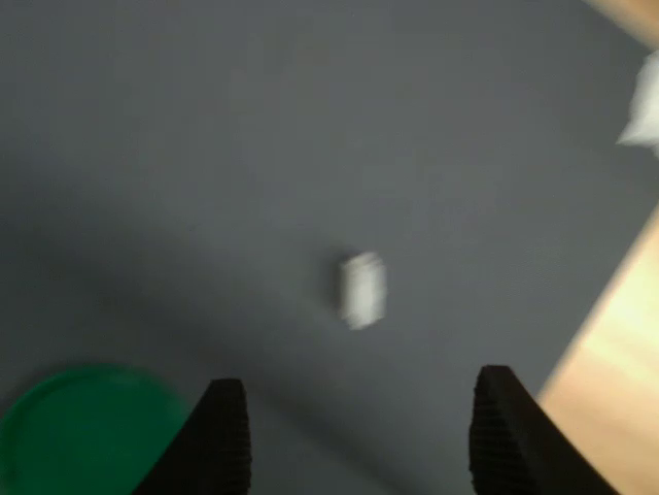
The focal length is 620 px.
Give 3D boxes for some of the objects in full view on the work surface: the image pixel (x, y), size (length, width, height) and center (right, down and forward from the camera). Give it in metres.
small white block: [362, 276]; [0.031, 0.020, 0.022]; [0.016, 0.019, 0.269] m

